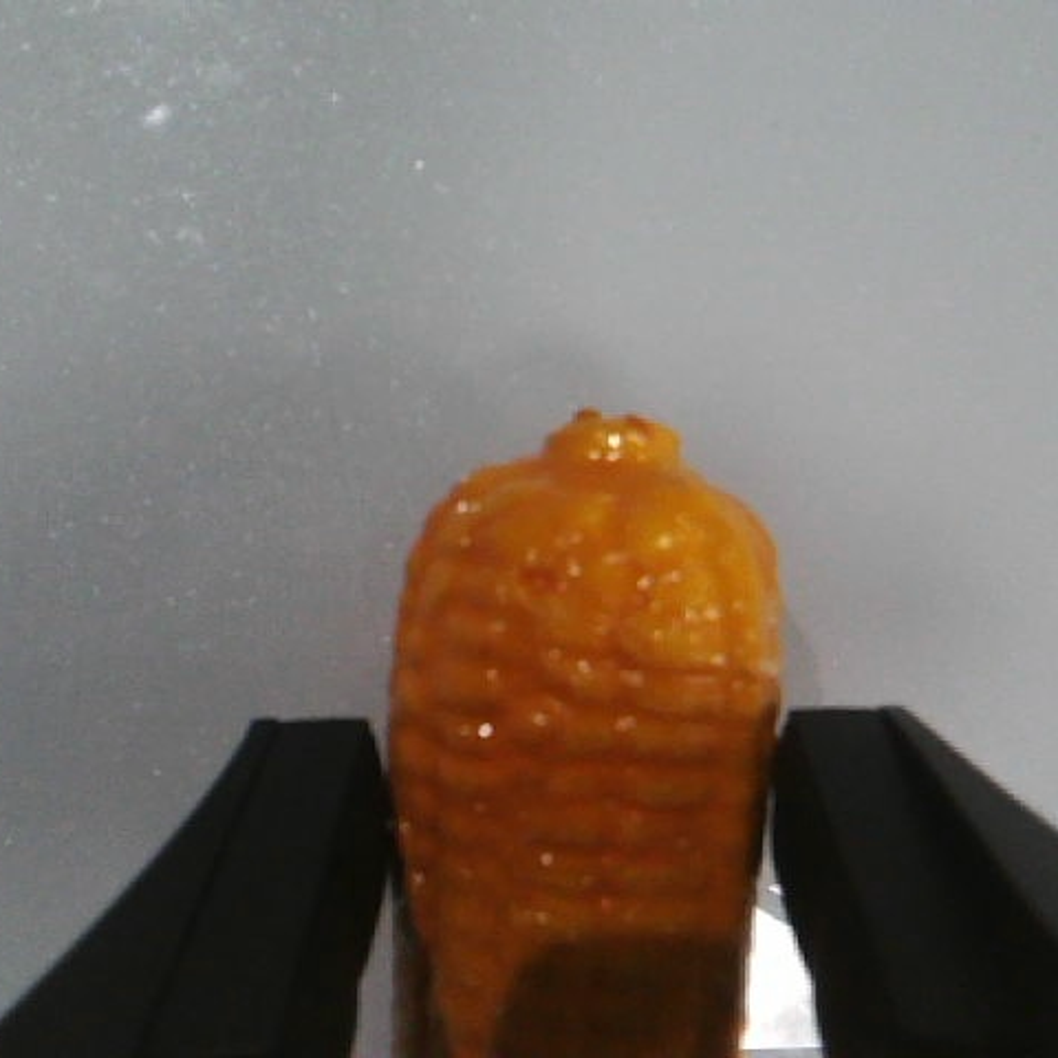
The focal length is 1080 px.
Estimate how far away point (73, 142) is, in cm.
14.5
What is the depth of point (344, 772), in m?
0.10
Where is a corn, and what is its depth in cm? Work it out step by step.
Location: (583, 684)
Edges: (391, 733), (772, 733)
Size in the image = 772 - 391 = 381 px
True size ≈ 3.7 cm
Depth = focal length · true size / size in the image = 1080 · 3.7 / 381 = 10.5 cm
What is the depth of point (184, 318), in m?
0.14
